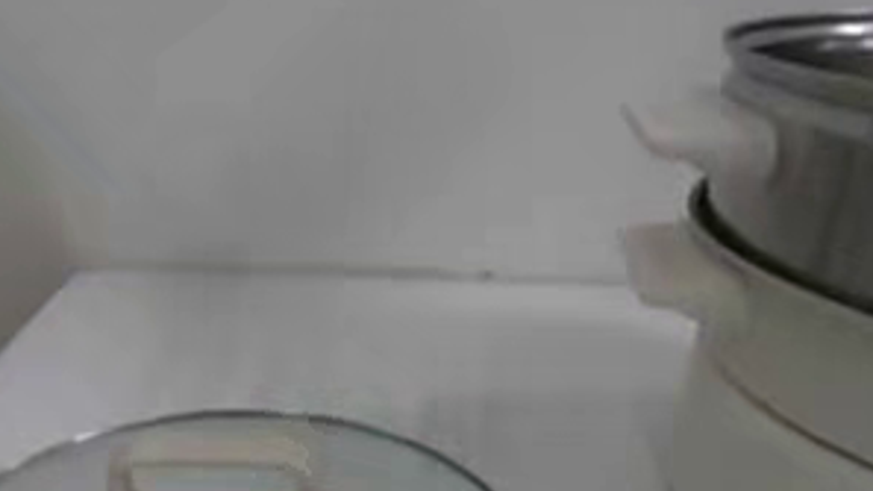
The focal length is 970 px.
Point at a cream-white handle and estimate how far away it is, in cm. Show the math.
Location: (686, 280)
Edges: (652, 305), (708, 252)
Span in the image = √((708 - 652)² + (305 - 252)²) = 77 px
Actual span ≈ 3.1 cm
Distance = focal length × actual span / span in the image = 970 × 3.1 / 77 = 39.1 cm
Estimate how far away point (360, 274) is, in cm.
74.9
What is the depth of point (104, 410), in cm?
55.9
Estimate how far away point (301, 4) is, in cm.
67.1
